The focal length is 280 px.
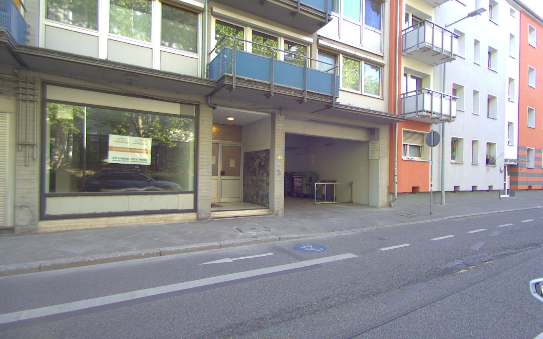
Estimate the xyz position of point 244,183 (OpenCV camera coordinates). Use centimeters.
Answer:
(-120, 48, 1145)

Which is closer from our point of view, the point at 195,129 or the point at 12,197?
the point at 12,197

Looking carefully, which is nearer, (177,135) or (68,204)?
(68,204)

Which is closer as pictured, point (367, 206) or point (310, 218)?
point (310, 218)

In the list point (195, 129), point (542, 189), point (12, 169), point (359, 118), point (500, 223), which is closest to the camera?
point (12, 169)

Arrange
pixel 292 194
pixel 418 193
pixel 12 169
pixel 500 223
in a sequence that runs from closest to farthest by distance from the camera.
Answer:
pixel 12 169, pixel 500 223, pixel 418 193, pixel 292 194

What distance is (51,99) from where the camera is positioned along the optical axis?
6516mm

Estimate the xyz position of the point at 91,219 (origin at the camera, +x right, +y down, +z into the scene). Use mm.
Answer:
(-4532, 1156, 6923)

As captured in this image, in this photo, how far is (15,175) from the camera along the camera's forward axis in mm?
6129

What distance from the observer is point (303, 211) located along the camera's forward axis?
32.3 feet

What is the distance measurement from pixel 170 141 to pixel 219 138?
88.9 inches

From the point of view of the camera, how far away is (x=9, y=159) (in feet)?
20.1

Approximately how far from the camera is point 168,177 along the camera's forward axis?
38.9ft

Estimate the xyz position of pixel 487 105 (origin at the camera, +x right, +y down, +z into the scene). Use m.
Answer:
(13.34, -3.98, 17.36)

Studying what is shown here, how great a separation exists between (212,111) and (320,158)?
7843 millimetres

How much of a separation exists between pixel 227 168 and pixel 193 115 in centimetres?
354

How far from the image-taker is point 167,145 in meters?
12.1

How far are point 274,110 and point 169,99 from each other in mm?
3374

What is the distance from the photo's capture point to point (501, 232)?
754cm

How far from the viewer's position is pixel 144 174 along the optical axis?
20.2 metres

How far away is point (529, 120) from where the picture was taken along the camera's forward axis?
65.9 feet

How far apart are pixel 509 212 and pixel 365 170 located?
5.96 metres

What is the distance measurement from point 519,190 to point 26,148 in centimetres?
2660
